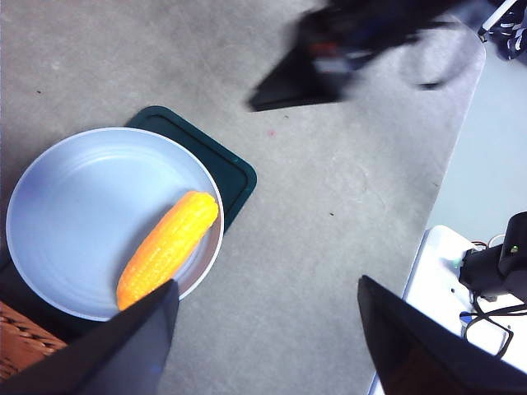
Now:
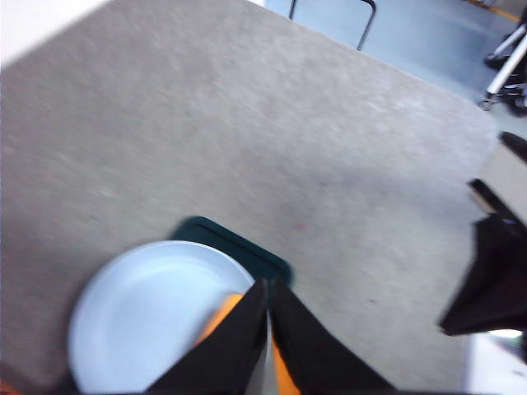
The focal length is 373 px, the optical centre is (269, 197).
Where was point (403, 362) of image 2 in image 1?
[353, 272]
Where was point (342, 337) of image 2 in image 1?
[297, 245]
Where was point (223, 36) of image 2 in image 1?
out of view
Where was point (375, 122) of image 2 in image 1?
hidden
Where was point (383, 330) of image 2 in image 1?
[338, 242]
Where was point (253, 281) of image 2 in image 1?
[214, 181]
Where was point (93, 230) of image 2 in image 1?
[39, 106]
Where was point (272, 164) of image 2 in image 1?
[247, 62]
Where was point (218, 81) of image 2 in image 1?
out of view
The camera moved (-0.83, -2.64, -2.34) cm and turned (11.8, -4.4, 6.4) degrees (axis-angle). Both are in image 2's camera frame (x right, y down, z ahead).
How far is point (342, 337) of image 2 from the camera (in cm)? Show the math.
Match in image 1: (297, 245)
Lens distortion: small
Without the rotation = (297, 245) rotated by (-11.8, 4.4, -6.4) degrees = (338, 322)
Disparity in y = 322 - 337 = -15 px
Pixels from centre = 322 - 197 = 125 px
Depth = (focal length * move down - pixels from centre * move ahead) / disparity = (373 * (-2.64) - 125 * (-2.34)) / (-15) = (-984.72 - (-292.5)) / (-15) = -692.22 / (-15) = 46.1 cm
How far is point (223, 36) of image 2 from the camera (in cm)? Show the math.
Match in image 1: out of view, so can't triangulate
Estimated depth ~ 76.2 cm
